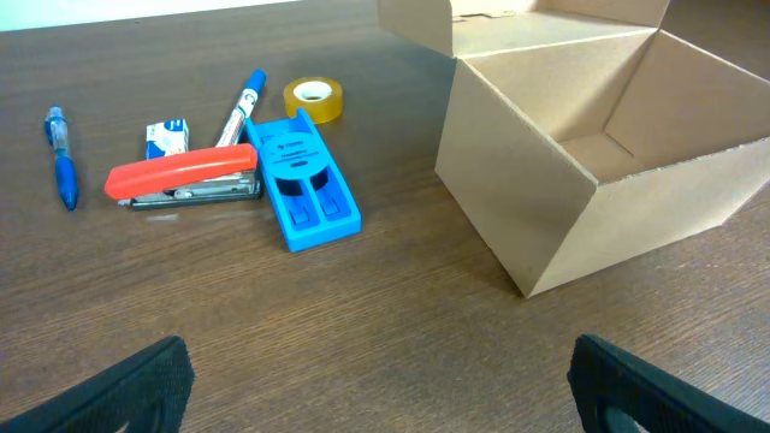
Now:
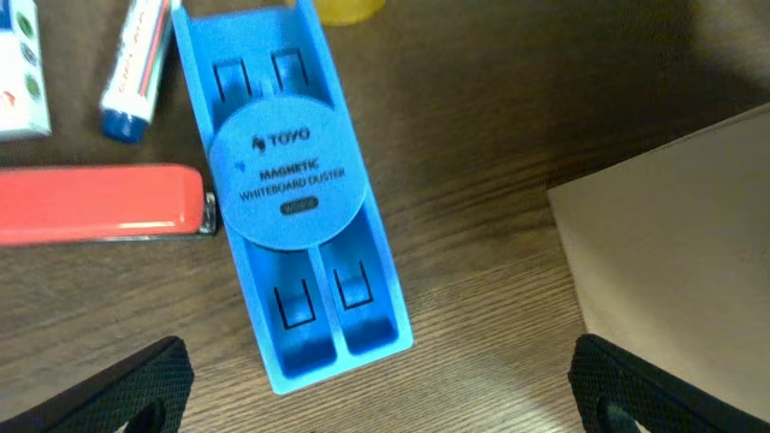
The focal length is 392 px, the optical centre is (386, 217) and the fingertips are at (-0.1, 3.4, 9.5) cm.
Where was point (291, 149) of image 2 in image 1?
[295, 147]
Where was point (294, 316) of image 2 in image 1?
[299, 220]
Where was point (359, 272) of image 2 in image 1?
[331, 201]
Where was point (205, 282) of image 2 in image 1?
[254, 216]
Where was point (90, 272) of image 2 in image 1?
[199, 215]
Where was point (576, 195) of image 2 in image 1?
[442, 157]
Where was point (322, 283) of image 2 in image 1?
[310, 191]
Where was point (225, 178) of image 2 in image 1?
[266, 158]
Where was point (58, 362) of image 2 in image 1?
[180, 250]
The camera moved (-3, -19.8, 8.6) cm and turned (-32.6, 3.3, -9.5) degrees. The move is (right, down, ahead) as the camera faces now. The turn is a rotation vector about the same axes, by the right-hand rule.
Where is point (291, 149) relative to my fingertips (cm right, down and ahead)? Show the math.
In image 1: (295, 147)
Lens distortion: small
With the camera's turn undone = (295, 147) rotated by (32.6, -3.3, 9.5) degrees = (274, -174)
Parallax in y = -174 − 149 = -323 px
Pixels from centre = -174 − 217 = -391 px
Depth = (focal length × move down − pixels from centre × move ahead) / parallax = (392 × (-19.8) − (-391) × 8.6) / (-323) = (-7761.6 − (-3362.6)) / (-323) = -4399 / (-323) = 13.6 cm
Right of the camera = (x − centre x) × depth / focal length = (291 − 386) × 13.6 / 392 = -3.3 cm
Down from the camera = (y − centre y) × depth / focal length = (149 − 217) × 13.6 / 392 = -2.4 cm
Offset = (right, down, depth) − fingertips = (-3.3, -2.4, 13.6) − (-0.1, 3.4, 9.5) = (-3.2, -5.8, 4.1) cm
Between the fingers? no
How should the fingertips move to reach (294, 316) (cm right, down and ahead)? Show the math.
In image 1: (299, 220)
Lens distortion: small
With the camera's turn undone = (299, 220) rotated by (32.6, -3.3, 9.5) degrees = (277, -52)
Parallax in y = -52 − 316 = -368 px
Pixels from centre = -52 − 217 = -269 px
Depth = (focal length × move down − pixels from centre × move ahead) / parallax = (392 × (-19.8) − (-269) × 8.6) / (-368) = (-7761.6 − (-2313.4)) / (-368) = -5448.2 / (-368) = 14.8 cm
Right of the camera = (x − centre x) × depth / focal length = (294 − 386) × 14.8 / 392 = -3.5 cm
Down from the camera = (y − centre y) × depth / focal length = (316 − 217) × 14.8 / 392 = 3.7 cm
Offset = (right, down, depth) − fingertips = (-3.5, 3.7, 14.8) − (-0.1, 3.4, 9.5) = (-3.4, 0.3, 5.3) cm
Between the fingers? no
